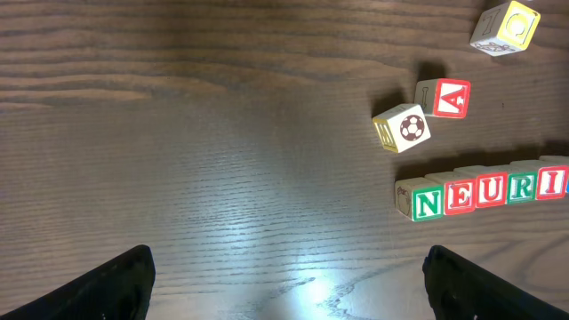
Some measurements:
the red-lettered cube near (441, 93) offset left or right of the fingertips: right by 12.5cm
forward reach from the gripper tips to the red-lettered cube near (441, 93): 16.0cm
